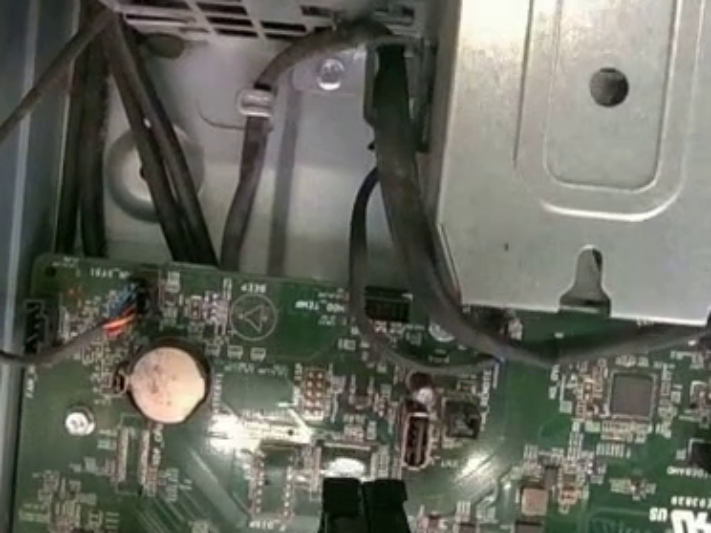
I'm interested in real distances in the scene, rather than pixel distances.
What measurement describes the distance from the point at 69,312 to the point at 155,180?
0.138ft

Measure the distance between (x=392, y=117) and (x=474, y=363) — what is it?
9.2 centimetres

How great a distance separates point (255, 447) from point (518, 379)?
73mm

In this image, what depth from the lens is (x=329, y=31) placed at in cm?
17.5

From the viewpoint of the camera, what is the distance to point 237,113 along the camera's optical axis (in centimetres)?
21.2

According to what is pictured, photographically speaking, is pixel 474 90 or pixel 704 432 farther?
pixel 704 432

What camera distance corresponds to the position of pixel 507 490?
0.209 m

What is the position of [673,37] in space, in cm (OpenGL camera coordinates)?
(4.9, 3.5, -11.6)

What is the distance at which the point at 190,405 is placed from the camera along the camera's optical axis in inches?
7.76

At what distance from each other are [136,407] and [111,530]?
3.7 centimetres

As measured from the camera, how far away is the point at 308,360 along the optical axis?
0.667 feet

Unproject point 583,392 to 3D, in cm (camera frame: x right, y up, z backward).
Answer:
(6.1, -3.3, -20.7)

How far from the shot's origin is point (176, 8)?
17.0 centimetres

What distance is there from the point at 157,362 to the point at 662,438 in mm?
135

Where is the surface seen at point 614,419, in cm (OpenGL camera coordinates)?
(6.9, -4.0, -20.8)

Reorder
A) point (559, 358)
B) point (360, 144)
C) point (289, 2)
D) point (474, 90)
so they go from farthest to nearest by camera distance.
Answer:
point (360, 144) > point (559, 358) > point (289, 2) > point (474, 90)

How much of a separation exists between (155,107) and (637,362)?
0.478ft

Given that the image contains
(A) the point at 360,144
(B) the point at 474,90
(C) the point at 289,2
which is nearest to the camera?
(B) the point at 474,90

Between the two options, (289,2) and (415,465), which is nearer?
(289,2)

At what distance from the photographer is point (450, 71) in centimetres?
11.7

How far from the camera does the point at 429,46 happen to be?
5.18 inches

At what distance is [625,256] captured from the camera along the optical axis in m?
0.120
